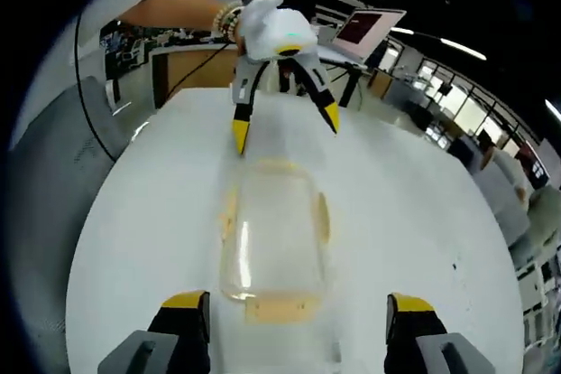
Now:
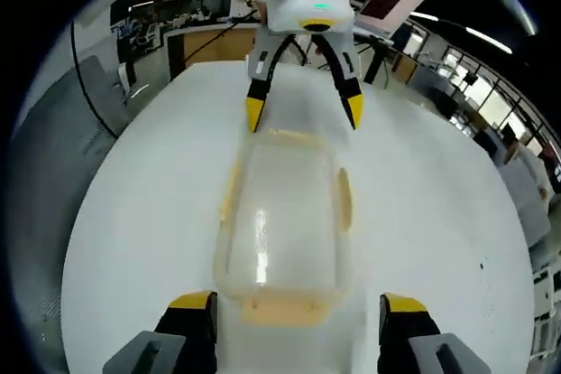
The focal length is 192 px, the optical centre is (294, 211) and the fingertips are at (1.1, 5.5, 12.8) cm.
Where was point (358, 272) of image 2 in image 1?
[340, 276]
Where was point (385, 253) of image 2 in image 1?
[362, 259]
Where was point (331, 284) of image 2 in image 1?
[317, 286]
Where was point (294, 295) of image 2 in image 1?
[286, 296]
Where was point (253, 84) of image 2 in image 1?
[238, 108]
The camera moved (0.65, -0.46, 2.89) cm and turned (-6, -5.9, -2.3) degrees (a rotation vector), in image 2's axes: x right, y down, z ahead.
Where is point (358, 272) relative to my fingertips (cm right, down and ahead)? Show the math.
In image 1: (340, 276)
Lens distortion: small
Without the rotation = (340, 276) rotated by (6, 5.9, 2.3) degrees = (357, 258)
Parallax in y = 258 − 272 = -14 px
Pixels from centre = 258 − 211 = 47 px
Depth = (focal length × move down − pixels from centre × move ahead) ÷ parallax = (192 × (-0.46) − 47 × 2.89) ÷ (-14) = (-88.32 − 135.83) ÷ (-14) = -224.15 ÷ (-14) = 16.0 cm
Right of the camera ≈ 5.8 cm
Down from the camera ≈ 5.4 cm
From the fingertips = (right, down, depth) − fingertips = (5.8, 5.4, 16.0) − (1.1, 5.5, 12.8) = (4.7, -0.1, 3.2) cm
Would closing now pinch that exact spot? no
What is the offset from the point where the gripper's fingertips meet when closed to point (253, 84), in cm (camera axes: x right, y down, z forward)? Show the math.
In image 1: (238, 108)
Lens distortion: too large to triangulate
Depth ≈ 17.0 cm
Right of the camera ≈ -4.4 cm
Down from the camera ≈ -13.7 cm
From the fingertips = (right, down, depth) − fingertips = (-4.4, -13.7, 17.0) − (1.1, 5.5, 12.8) = (-5.5, -19.2, 4.2) cm
Would closing now pinch that exact spot? no
